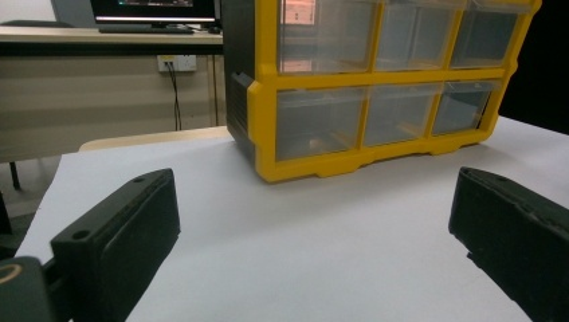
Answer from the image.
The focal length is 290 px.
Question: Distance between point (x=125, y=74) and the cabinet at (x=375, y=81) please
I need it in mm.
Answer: 1200

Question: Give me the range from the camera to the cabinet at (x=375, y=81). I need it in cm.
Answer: 32.6

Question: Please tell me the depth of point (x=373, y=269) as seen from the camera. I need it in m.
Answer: 0.223

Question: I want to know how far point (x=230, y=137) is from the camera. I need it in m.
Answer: 0.443

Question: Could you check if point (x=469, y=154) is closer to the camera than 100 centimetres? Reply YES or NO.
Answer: YES

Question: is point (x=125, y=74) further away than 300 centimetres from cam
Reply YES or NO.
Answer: NO

